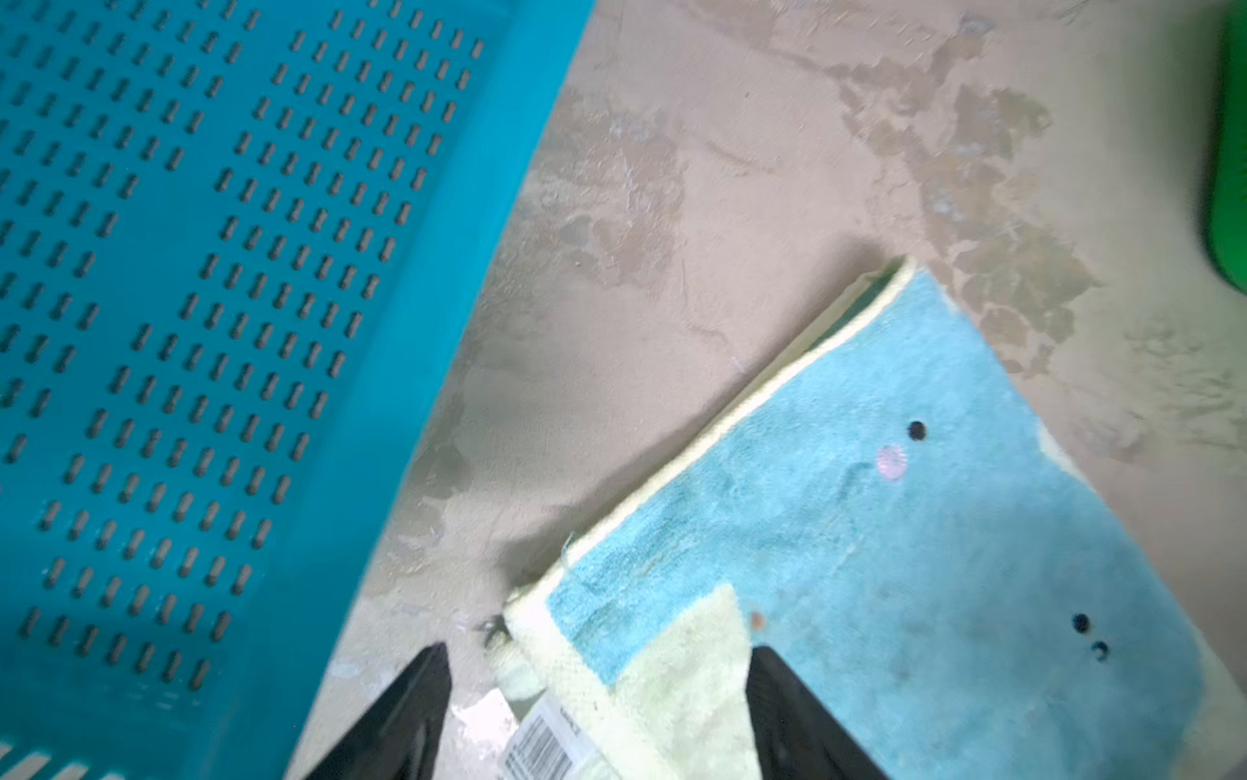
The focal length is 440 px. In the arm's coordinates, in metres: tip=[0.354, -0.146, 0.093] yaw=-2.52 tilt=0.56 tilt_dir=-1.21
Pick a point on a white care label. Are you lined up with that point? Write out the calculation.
White care label: at (552, 749)
Going straight down, the gripper lands at: (563, 529)
Gap right in the image ≈ -0.004 m
Gap up in the image ≈ -0.076 m
Image right, in the arm's axes = (cos(yaw), sin(yaw)) = (cos(-2.52), sin(-2.52)) = (-0.813, -0.582)
Image up, in the arm's axes = (-sin(yaw), cos(yaw)) = (0.582, -0.813)
Move = gap right × image right + gap up × image up = -0.004 × (-0.813, -0.582) + (-0.076) × (0.582, -0.813) = (-0.041, 0.064) m
Goal = tip + move = (0.354, -0.146) + (-0.041, 0.064) = (0.313, -0.082) m
Length of the move = √((-0.041)² + 0.064²) = 0.076 m
Lined up (within 0.02 m)? 0.076 ≥ 0.02, so no
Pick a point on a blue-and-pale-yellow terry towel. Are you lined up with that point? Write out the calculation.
Blue-and-pale-yellow terry towel: at (877, 526)
Going straight down, the gripper lands at: (563, 529)
Gap right in the image ≈ 0.140 m
Gap up in the image ≈ -0.006 m
Image right, in the arm's axes = (cos(yaw), sin(yaw)) = (cos(-2.52), sin(-2.52)) = (-0.813, -0.582)
Image up, in the arm's axes = (-sin(yaw), cos(yaw)) = (0.582, -0.813)
Move = gap right × image right + gap up × image up = 0.140 × (-0.813, -0.582) + (-0.006) × (0.582, -0.813) = (-0.117, -0.077) m
Goal = tip + move = (0.354, -0.146) + (-0.117, -0.077) = (0.237, -0.223) m
Length of the move = √((-0.117)² + (-0.077)²) = 0.140 m
Lined up (within 0.02 m)? 0.140 ≥ 0.02, so no
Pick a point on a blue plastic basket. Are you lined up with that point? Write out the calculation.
Blue plastic basket: at (262, 169)
Going straight down, the gripper lands at: (563, 529)
Gap right in the image ≈ -0.114 m
Gap up in the image ≈ 0.131 m
Image right, in the arm's axes = (cos(yaw), sin(yaw)) = (cos(-2.52), sin(-2.52)) = (-0.813, -0.582)
Image up, in the arm's axes = (-sin(yaw), cos(yaw)) = (0.582, -0.813)
Move = gap right × image right + gap up × image up = -0.114 × (-0.813, -0.582) + 0.131 × (0.582, -0.813) = (0.169, -0.040) m
Goal = tip + move = (0.354, -0.146) + (0.169, -0.040) = (0.523, -0.186) m
Length of the move = √(0.169² + (-0.040)²) = 0.174 m
Lined up (within 0.02 m)? 0.174 ≥ 0.02, so no
